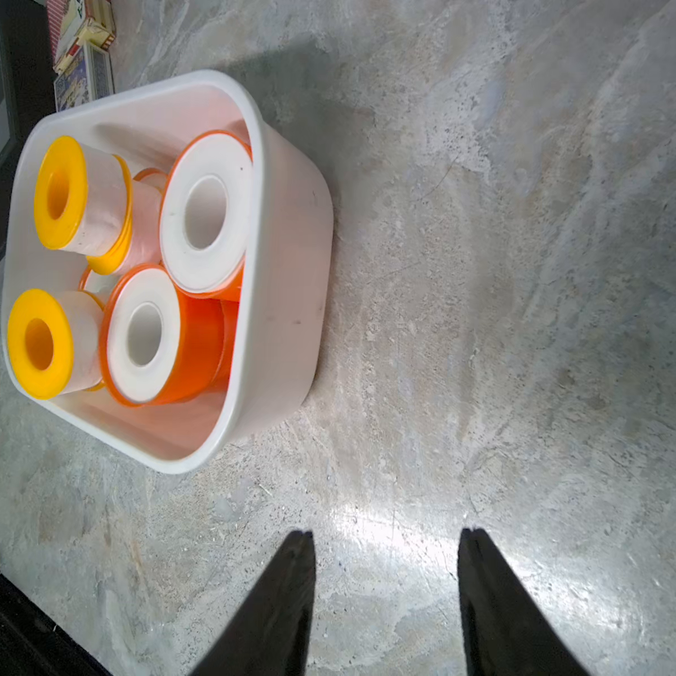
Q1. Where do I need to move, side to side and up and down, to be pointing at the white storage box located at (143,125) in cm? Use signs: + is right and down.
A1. [-12.8, -9.0]

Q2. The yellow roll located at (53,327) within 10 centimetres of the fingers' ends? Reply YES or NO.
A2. NO

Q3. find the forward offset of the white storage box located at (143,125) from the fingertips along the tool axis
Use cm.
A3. 16.6

